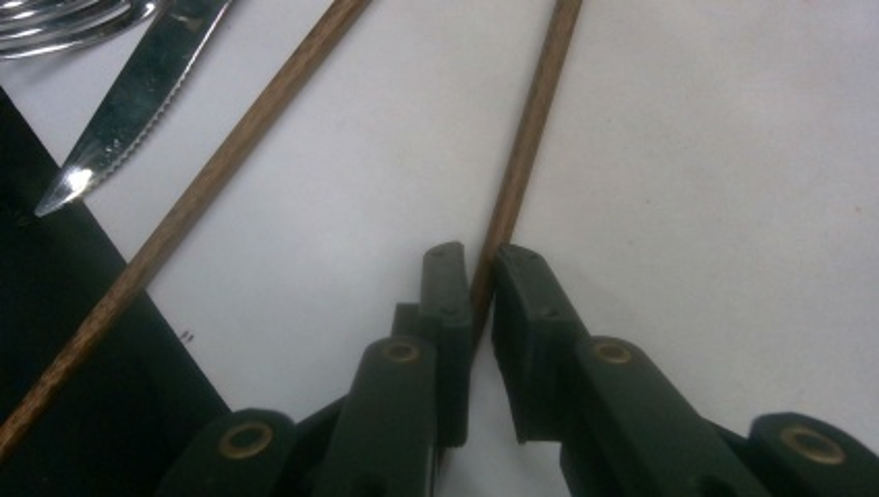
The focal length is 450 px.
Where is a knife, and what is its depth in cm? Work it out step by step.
Position in the image: (148, 81)
Edge pixels: (108, 91), (155, 121)
Apparent span = √((155 − 108)² + (121 − 91)²) = 56 px
True span ≈ 1.5 cm
Distance = focal length × true span ÷ apparent span = 450 × 1.5 ÷ 56 = 12.1 cm
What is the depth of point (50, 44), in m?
0.120
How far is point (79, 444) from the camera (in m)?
0.105
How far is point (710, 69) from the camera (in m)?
0.122
